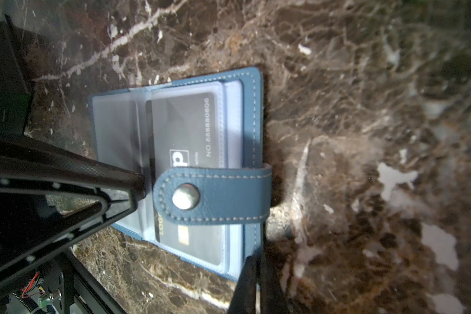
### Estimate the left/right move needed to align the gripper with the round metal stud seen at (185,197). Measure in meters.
left: 0.025

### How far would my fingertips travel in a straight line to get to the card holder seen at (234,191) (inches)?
1.8

